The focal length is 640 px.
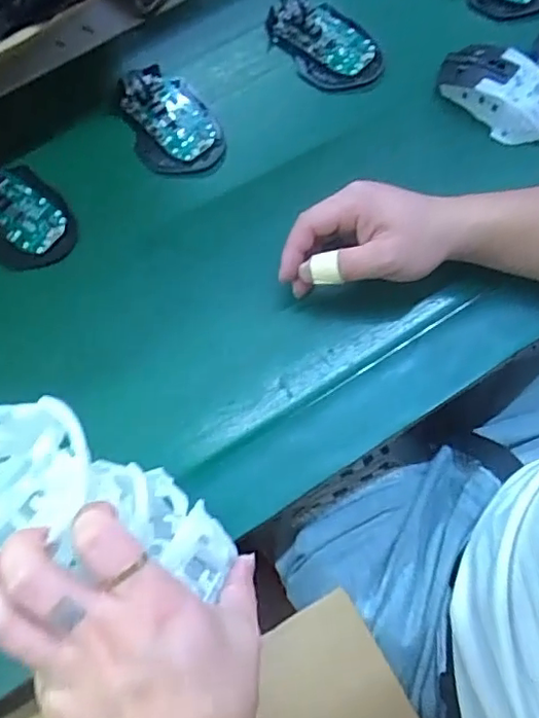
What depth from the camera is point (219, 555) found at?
35.0 cm

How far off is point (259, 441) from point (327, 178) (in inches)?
9.35

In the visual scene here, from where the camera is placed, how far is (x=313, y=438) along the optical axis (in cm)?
47.8

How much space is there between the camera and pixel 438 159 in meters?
0.550

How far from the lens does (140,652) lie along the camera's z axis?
277 mm

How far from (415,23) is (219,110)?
194 millimetres

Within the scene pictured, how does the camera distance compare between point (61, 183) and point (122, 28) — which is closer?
point (61, 183)

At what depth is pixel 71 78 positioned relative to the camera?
59.4 cm

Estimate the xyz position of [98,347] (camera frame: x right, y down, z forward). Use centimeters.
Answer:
(-13.6, -1.0, 50.6)

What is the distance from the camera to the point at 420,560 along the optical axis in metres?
0.512

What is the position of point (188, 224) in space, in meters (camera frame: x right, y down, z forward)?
(-0.069, -0.114, 0.537)

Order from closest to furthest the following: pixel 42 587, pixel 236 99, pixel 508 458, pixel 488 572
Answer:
pixel 42 587, pixel 488 572, pixel 508 458, pixel 236 99

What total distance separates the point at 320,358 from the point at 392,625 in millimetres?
212

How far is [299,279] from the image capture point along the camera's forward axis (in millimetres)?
471

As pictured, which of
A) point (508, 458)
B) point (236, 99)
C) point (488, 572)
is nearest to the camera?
point (488, 572)

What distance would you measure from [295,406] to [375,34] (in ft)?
1.134

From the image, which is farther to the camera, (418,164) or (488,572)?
(418,164)

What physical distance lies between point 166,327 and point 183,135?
0.172m

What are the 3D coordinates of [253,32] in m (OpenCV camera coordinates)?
(-0.015, -0.305, 0.583)

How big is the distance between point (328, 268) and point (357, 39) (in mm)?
252

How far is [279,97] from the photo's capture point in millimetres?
557

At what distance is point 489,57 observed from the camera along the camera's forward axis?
524 mm
